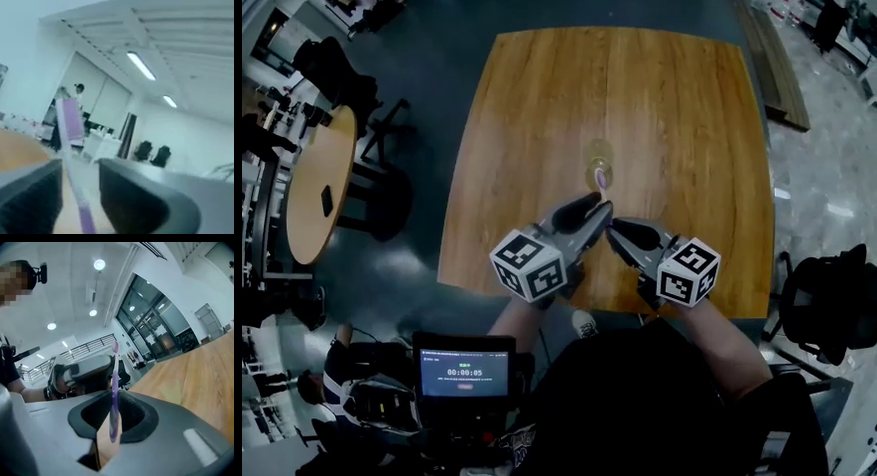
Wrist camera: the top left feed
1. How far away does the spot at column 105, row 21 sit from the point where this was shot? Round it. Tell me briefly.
2.4 metres from the camera.
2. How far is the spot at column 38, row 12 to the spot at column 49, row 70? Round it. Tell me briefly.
It comes to 1.2 metres.
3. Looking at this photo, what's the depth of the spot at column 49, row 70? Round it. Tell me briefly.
3.0 metres or so.
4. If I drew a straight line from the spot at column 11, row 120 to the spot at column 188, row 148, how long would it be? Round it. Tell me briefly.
I'd say 4.9 metres.
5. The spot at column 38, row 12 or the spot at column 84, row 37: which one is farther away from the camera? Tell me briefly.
The spot at column 84, row 37, it's more distant.
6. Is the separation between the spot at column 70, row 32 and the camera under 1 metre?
No.
